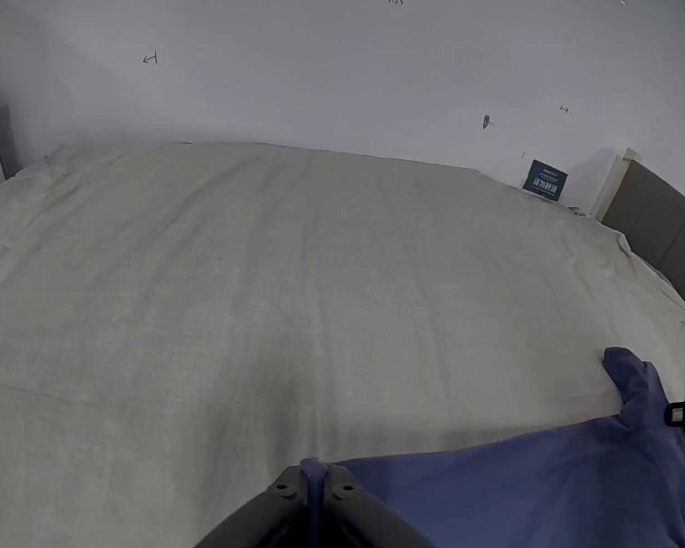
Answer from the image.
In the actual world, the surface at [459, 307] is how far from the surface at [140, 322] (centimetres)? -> approximately 34.8 centimeters
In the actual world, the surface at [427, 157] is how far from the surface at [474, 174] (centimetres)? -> approximately 15.2 centimeters
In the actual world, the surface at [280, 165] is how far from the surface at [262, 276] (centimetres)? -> approximately 39.2 centimeters
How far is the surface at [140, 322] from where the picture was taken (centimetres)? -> approximately 25.4 centimeters
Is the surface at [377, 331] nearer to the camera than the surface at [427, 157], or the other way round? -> the surface at [377, 331]
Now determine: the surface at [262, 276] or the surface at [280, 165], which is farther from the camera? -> the surface at [280, 165]
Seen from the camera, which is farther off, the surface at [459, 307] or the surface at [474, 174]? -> the surface at [474, 174]
